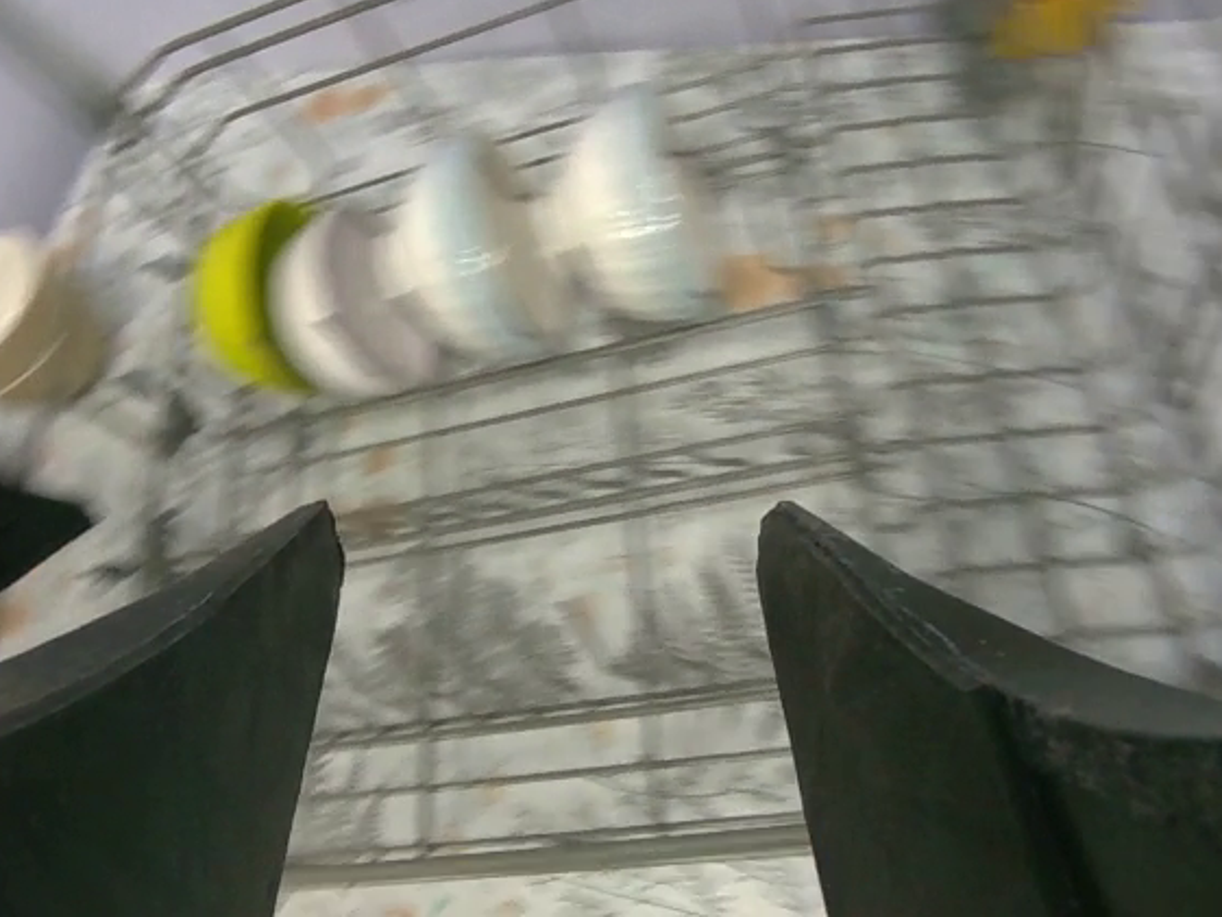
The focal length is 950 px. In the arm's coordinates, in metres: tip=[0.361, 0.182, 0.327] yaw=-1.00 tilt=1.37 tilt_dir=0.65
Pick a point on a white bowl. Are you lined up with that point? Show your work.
White bowl: at (628, 218)
Going straight down, the gripper lands at: (814, 763)
Error right in the picture ~ -0.039 m
Error up in the picture ~ 0.223 m
Picture right, in the arm's axes = (cos(yaw), sin(yaw)) = (cos(-1.00), sin(-1.00)) = (0.540, -0.841)
Picture up, in the arm's axes = (-sin(yaw), cos(yaw)) = (0.841, 0.540)
Move = error right * picture right + error up * picture up = -0.039 * (0.540, -0.841) + 0.223 * (0.841, 0.540) = (0.166, 0.153) m
Target = tip + move = (0.361, 0.182) + (0.166, 0.153) = (0.527, 0.335) m
Length of the move = sqrt(0.166**2 + 0.153**2) = 0.226 m
Lined up (within 0.02 m)? 0.226 >= 0.02, so no
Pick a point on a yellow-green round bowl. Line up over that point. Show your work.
Yellow-green round bowl: at (238, 258)
Going straight down, the gripper lands at: (814, 763)
Error right in the picture ~ -0.242 m
Error up in the picture ~ 0.242 m
Picture right, in the arm's axes = (cos(yaw), sin(yaw)) = (cos(-1.00), sin(-1.00)) = (0.540, -0.841)
Picture up, in the arm's axes = (-sin(yaw), cos(yaw)) = (0.841, 0.540)
Move = error right * picture right + error up * picture up = -0.242 * (0.540, -0.841) + 0.242 * (0.841, 0.540) = (0.073, 0.334) m
Target = tip + move = (0.361, 0.182) + (0.073, 0.334) = (0.434, 0.516) m
Length of the move = sqrt(0.073**2 + 0.334**2) = 0.342 m
Already lined up (within 0.02 m)? 0.342 >= 0.02, so no
